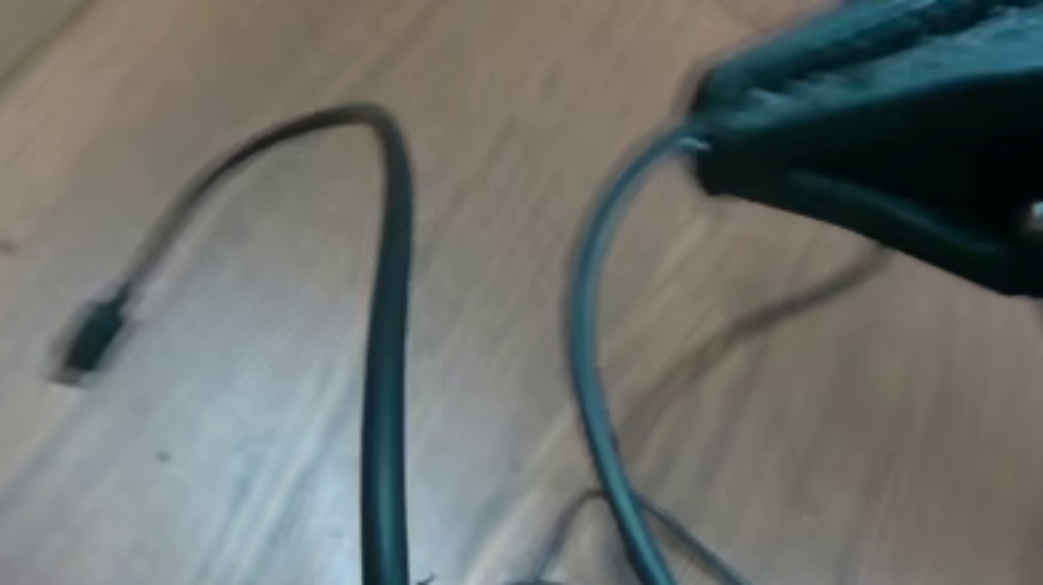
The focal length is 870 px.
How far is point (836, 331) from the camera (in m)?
0.506
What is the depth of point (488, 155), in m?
0.525
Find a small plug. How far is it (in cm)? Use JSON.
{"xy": [89, 347], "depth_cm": 46.0}
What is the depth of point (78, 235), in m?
0.482
